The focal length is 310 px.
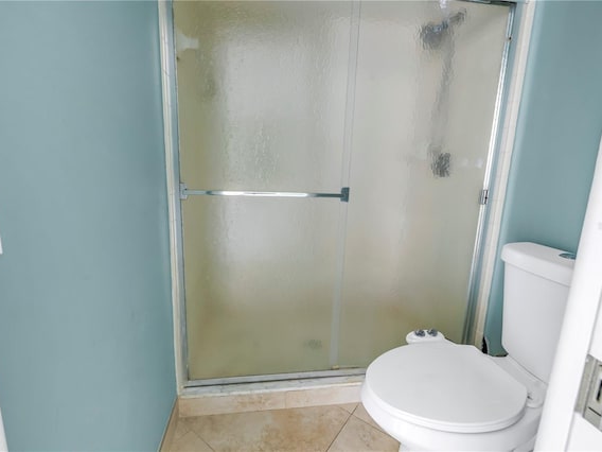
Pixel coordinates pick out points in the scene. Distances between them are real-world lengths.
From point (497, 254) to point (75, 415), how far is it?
1727 mm

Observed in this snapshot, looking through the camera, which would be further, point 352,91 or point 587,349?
point 352,91

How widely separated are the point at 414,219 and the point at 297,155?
2.17ft

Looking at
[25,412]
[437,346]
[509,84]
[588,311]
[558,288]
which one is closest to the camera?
[588,311]

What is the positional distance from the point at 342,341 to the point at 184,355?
0.79m

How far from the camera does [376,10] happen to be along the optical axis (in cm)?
132

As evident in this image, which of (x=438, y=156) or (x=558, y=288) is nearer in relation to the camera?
(x=558, y=288)

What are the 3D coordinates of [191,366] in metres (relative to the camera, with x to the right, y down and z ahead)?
(-0.54, 0.69, 1.50)

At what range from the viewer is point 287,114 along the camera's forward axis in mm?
1343

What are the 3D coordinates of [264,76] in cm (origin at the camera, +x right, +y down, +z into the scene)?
(-16, -63, 130)

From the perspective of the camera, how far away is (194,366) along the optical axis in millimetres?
1507

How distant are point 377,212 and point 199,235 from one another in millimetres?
846

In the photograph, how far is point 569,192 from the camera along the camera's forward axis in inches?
47.0

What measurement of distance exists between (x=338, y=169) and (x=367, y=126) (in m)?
0.23

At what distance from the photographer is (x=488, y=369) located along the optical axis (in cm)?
107

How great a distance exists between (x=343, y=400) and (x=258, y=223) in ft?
3.26

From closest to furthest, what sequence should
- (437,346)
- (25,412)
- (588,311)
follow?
(588,311), (25,412), (437,346)

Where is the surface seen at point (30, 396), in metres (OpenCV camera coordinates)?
(-0.43, 0.27, 0.49)

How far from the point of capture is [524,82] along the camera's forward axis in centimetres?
140

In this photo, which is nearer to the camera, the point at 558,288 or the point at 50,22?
the point at 50,22

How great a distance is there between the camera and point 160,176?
46.6 inches

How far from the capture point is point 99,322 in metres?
0.69

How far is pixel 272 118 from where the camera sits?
52.6 inches
